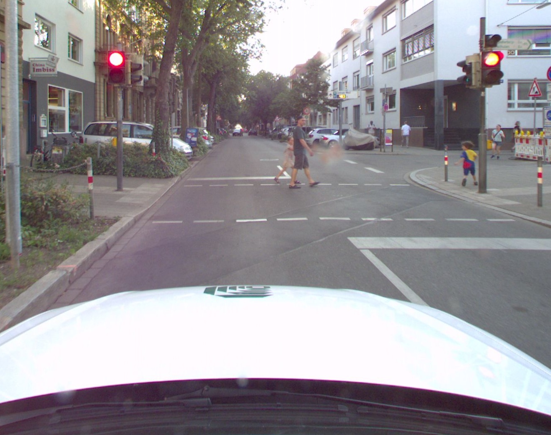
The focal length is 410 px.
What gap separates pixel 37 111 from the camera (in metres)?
15.5

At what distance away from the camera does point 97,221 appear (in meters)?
6.24

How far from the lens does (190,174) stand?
1296cm

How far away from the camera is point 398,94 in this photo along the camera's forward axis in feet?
95.5

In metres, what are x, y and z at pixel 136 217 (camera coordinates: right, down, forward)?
(-2.38, 0.01, 6.86)

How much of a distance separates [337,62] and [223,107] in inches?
788

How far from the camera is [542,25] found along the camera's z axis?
2330cm

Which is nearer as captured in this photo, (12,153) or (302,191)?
(12,153)

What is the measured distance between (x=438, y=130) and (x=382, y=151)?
4056 mm

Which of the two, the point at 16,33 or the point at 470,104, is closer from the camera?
the point at 16,33

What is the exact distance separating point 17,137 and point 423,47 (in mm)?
25854

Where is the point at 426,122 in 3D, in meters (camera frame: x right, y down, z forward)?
(10.53, -6.69, 29.30)

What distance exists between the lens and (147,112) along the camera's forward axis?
1388 inches

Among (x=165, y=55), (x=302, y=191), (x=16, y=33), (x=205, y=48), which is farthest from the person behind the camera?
(x=205, y=48)

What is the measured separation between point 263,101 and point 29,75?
53.2 m

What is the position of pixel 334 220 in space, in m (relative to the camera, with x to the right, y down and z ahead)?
(0.92, 0.01, 6.85)

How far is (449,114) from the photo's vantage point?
27.6m

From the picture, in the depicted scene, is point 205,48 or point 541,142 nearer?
point 541,142

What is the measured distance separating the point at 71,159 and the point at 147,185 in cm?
326

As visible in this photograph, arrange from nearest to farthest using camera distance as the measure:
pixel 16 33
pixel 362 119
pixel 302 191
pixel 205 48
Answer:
pixel 16 33
pixel 302 191
pixel 205 48
pixel 362 119

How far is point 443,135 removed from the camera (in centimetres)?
2653

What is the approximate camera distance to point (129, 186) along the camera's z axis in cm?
985

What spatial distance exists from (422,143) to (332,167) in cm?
1384
